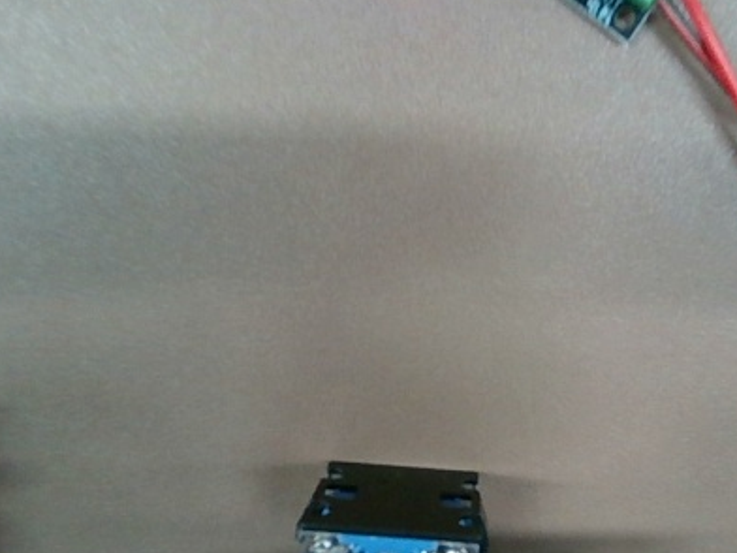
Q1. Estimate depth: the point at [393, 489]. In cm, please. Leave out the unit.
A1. 14.3

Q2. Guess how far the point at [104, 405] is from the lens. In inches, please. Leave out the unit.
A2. 6.2

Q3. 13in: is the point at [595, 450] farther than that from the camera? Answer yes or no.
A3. no

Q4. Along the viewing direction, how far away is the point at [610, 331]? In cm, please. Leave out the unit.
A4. 14.1

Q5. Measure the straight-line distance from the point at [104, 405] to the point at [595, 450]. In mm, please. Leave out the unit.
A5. 103

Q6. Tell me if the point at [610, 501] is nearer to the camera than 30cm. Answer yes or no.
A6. yes

